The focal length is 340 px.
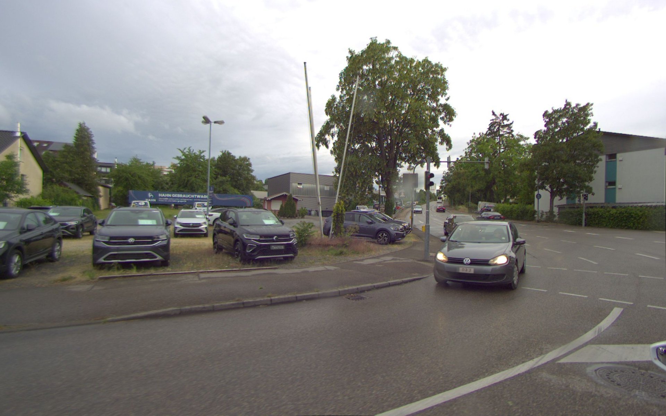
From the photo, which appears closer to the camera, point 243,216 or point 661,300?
point 661,300

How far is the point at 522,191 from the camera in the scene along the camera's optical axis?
57741 mm

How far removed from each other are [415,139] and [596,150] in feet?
85.4

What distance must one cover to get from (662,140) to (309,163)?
125 feet

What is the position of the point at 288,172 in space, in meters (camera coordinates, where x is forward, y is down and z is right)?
(66.65, -7.08, -9.17)

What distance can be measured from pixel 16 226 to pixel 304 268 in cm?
685

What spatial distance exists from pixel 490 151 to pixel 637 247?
183 ft

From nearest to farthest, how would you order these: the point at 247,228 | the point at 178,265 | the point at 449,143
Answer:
the point at 178,265 < the point at 247,228 < the point at 449,143

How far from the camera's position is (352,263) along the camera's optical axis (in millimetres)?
9761

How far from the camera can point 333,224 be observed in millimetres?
14097

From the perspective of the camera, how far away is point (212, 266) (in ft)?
28.4

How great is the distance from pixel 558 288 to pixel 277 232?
22.7 ft

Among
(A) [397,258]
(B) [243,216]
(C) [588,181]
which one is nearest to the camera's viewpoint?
(A) [397,258]

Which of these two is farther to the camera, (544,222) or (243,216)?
(544,222)

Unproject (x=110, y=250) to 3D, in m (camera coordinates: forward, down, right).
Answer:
(8.22, 0.93, -5.41)

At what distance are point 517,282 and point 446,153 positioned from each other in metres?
21.3

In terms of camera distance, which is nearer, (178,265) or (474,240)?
(474,240)

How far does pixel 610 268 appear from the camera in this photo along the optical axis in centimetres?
928

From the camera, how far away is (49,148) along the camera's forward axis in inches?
2153

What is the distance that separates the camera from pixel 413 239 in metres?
17.2

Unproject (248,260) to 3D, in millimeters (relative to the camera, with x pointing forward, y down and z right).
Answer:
(9527, 1347, -2418)

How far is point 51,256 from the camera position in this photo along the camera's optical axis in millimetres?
9689

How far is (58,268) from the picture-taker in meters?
8.31
